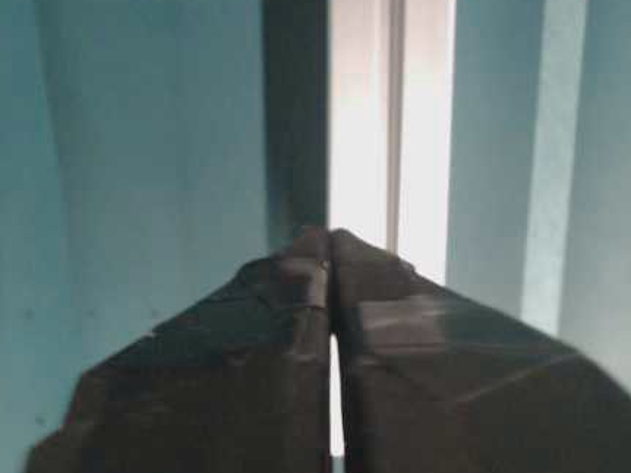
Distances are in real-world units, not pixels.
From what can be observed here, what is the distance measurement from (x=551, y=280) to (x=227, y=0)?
127mm

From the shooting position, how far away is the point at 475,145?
0.270 m

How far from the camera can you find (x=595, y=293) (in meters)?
0.285

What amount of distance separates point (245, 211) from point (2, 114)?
0.247ft

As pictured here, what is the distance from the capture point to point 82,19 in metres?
0.260

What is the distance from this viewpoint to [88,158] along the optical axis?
272 mm

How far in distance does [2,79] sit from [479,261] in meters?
0.149

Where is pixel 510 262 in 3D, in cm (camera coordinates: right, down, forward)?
(5.9, 0.8, 28.2)

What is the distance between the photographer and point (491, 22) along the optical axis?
261mm

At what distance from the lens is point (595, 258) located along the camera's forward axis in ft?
0.925

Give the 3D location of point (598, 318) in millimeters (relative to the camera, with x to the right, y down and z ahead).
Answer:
(88, 25, 287)

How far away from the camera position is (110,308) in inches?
11.18

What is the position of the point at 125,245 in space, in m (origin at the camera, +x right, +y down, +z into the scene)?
(-0.056, 0.003, 0.278)

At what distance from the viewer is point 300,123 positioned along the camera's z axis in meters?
0.262

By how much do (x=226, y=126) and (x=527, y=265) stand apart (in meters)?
0.100

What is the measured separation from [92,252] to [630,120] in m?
0.163

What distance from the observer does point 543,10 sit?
261 mm
